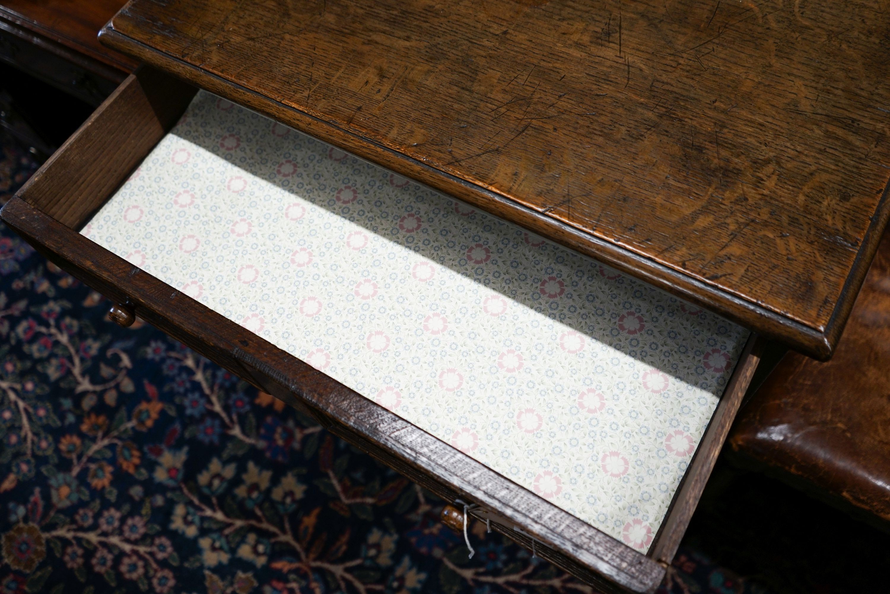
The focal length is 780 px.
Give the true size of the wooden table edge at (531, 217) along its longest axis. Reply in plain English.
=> Estimated 0.675 metres.
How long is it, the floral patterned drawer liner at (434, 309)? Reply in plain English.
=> Around 0.614 metres, longest side.
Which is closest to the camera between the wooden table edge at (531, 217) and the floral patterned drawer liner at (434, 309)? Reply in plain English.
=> The wooden table edge is nearer.
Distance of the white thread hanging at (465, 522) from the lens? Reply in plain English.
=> 0.688 metres or so.
